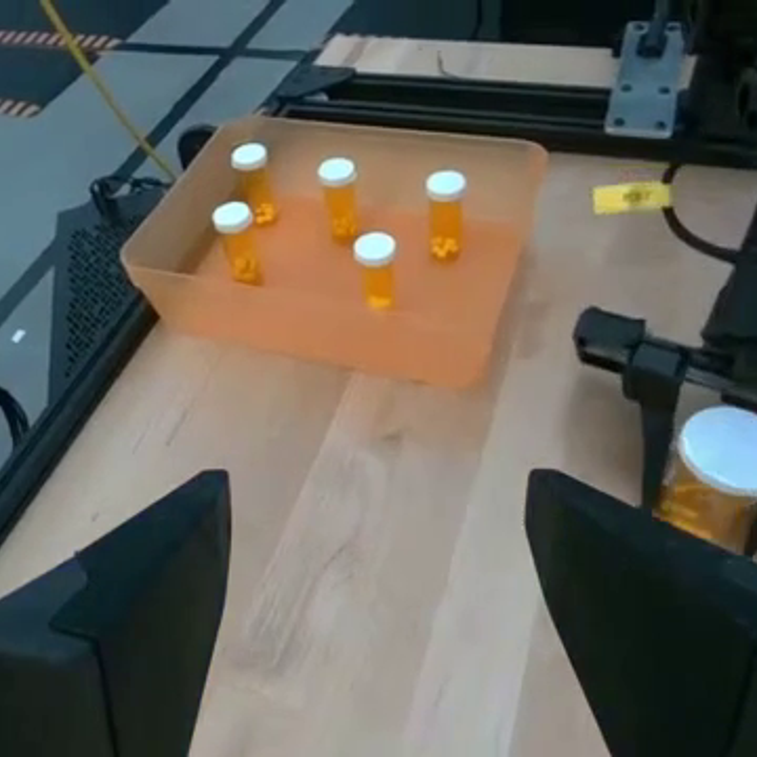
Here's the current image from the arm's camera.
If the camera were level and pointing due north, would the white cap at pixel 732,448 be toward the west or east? east
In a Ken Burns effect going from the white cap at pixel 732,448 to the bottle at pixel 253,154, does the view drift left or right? left
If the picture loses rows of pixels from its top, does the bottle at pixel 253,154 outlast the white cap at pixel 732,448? no
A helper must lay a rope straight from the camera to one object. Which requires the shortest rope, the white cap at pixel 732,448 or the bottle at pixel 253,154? the white cap
